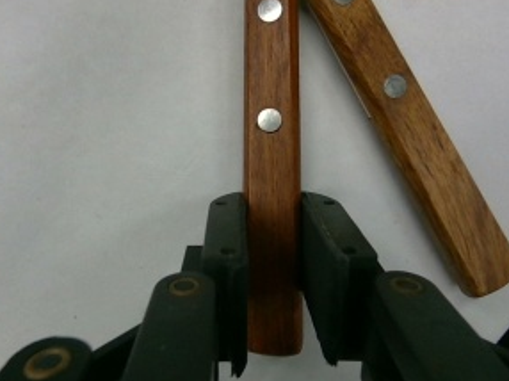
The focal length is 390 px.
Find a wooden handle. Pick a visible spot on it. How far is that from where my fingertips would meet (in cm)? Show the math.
Where the fingertips would meet: pixel (272, 223), depth ≈ 11.4 cm
Wooden handle: pixel (406, 121), depth ≈ 10.0 cm
Forward = object depth - fingertip depth = 10.0 - 11.4 = -1.4 cm
Right of the fingertips ≈ 3.4 cm
Down from the fingertips ≈ -2.7 cm
Total distance = √(forward² + right² + down²) = √((-1.4)² + 3.4² + (-2.7)²) = 4.6 cm
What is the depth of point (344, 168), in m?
0.11
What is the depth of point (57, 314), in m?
0.11
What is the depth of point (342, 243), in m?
0.07
